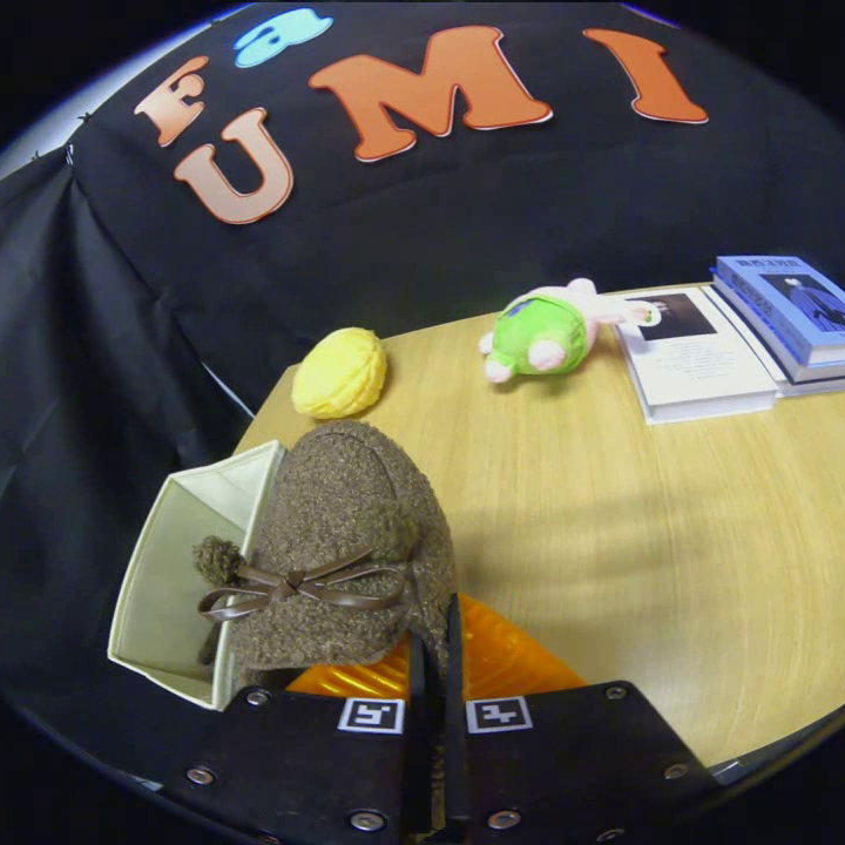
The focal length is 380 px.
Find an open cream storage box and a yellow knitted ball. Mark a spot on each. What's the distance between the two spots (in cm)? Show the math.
Open cream storage box: pixel (169, 587), depth ≈ 31.1 cm
Yellow knitted ball: pixel (340, 372), depth ≈ 54.8 cm
Difference across the image ≈ 33.0 cm
Depth difference = 54.8 - 31.1 = 23.7 cm
Total distance = √(difference across the image² + depth difference²) = √(33.0² + 23.7²) = 40.6 cm
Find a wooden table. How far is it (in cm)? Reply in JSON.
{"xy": [709, 528], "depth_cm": 27.2}
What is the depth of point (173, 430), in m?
0.90
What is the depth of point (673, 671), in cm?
20.1
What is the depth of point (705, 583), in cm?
24.0
